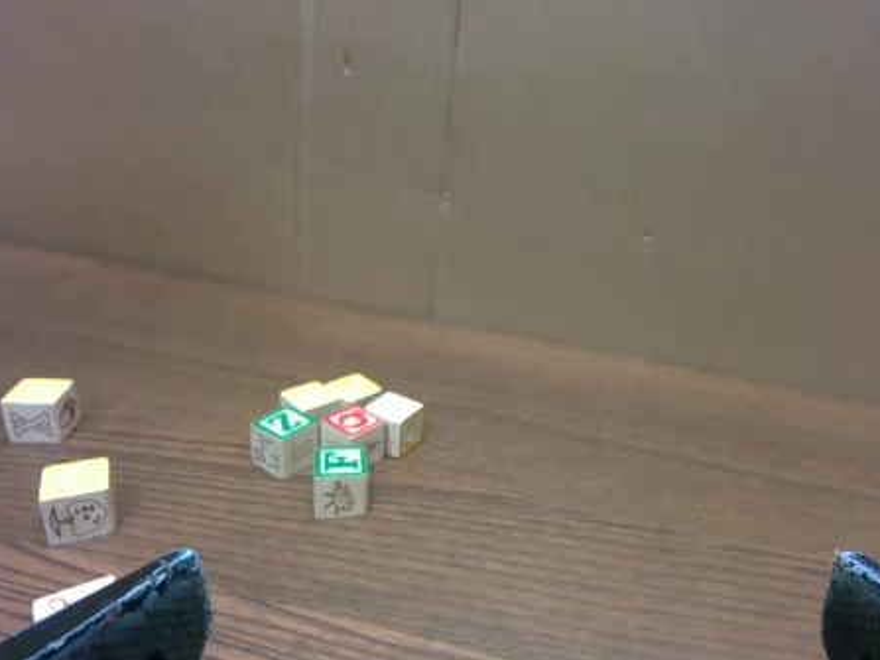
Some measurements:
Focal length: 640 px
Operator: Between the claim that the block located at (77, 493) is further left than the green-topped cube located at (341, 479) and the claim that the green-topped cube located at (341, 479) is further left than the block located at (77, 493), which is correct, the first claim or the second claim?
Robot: the first claim
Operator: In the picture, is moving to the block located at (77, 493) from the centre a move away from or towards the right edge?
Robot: away from
